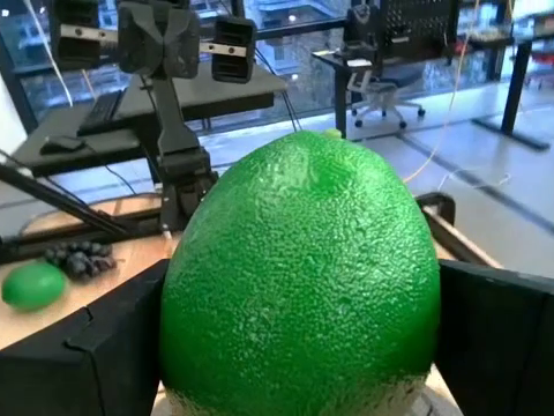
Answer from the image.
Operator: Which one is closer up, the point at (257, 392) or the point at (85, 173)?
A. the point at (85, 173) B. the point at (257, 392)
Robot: B
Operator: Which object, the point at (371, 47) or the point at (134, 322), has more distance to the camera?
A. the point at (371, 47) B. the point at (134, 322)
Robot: A
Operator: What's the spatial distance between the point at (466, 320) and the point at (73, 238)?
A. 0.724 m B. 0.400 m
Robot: A
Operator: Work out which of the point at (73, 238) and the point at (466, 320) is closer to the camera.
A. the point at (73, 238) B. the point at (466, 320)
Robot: B
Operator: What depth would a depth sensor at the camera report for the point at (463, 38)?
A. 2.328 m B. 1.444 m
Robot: A
